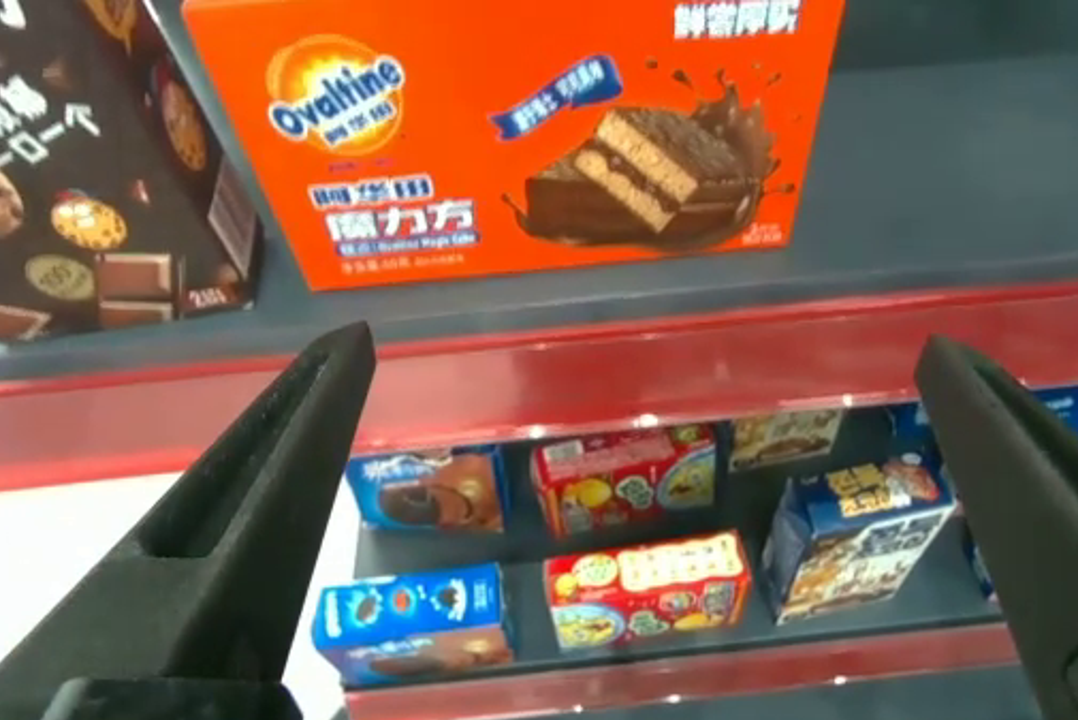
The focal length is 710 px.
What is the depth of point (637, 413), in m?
0.19
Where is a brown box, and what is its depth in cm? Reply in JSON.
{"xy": [84, 227], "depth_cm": 15.1}
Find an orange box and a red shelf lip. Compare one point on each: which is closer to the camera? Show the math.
Orange box: at (526, 135), depth ≈ 14.8 cm
Red shelf lip: at (825, 663), depth ≈ 46.5 cm
Comparison: 14.8 < 46.5
Closer: orange box
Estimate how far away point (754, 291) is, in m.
0.18
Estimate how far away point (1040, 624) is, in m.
0.09
